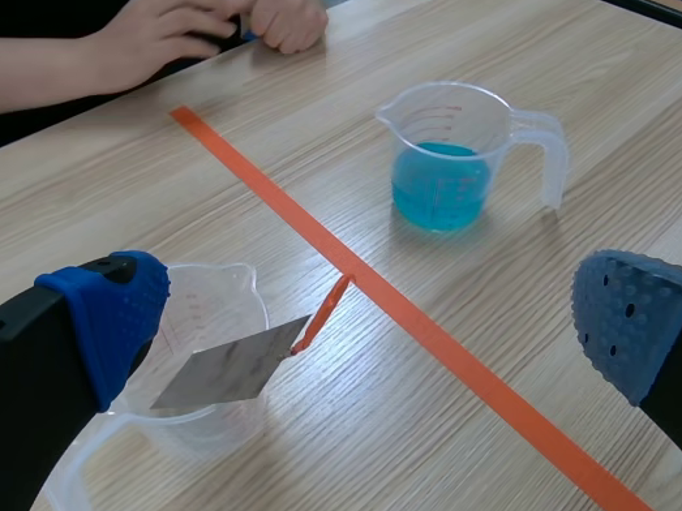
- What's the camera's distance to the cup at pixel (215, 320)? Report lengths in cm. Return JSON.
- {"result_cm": 30.0}
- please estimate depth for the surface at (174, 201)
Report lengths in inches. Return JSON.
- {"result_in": 17.2}
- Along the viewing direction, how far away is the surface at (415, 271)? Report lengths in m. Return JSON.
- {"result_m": 0.388}
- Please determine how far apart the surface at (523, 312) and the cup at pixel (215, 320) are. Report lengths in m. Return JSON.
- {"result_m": 0.213}
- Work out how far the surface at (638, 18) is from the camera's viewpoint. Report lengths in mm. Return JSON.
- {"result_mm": 632}
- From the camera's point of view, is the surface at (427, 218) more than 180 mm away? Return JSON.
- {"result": true}
